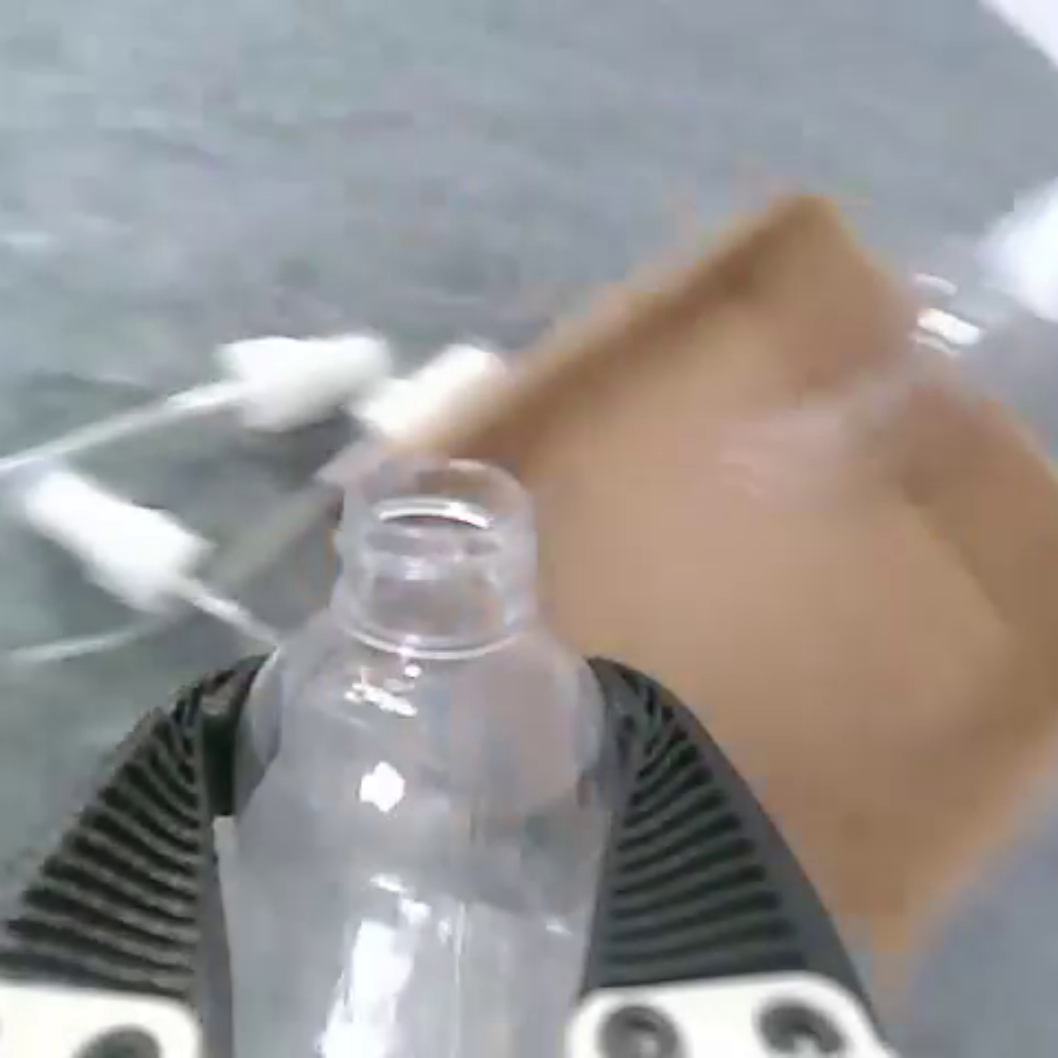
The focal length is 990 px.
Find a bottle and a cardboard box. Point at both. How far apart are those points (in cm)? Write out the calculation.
Bottle: at (384, 792), depth ≈ 11.2 cm
Cardboard box: at (902, 644), depth ≈ 31.1 cm
Offset in the image plane ≈ 14.5 cm
Depth offset = 31.1 - 11.2 = 19.9 cm
Distance = sqrt(offset in the image plane^2 + depth offset^2) = sqrt(14.5^2 + 19.9^2) = 24.6 cm
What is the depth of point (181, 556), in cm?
25.2
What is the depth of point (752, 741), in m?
0.290
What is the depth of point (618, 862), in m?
0.096
